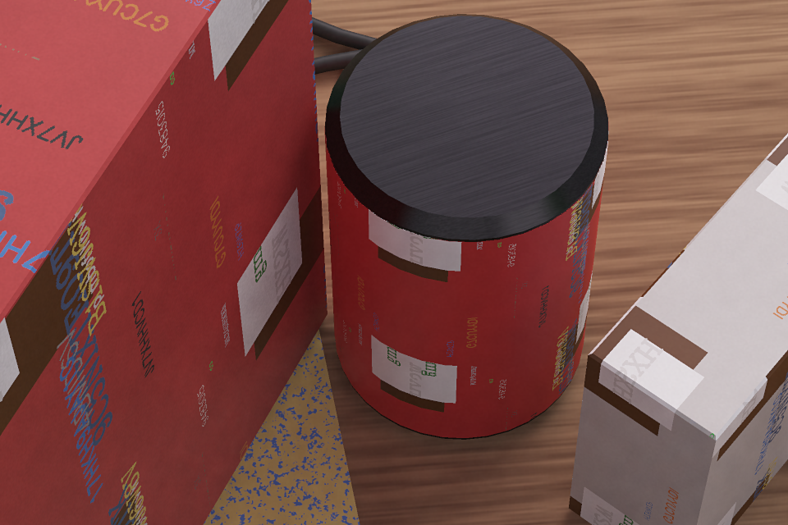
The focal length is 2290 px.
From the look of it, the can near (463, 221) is 576 millimeters from the camera.
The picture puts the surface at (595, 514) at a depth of 644 millimeters.
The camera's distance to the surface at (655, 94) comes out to 737 millimeters.
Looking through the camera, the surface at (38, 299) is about 478 millimeters away.
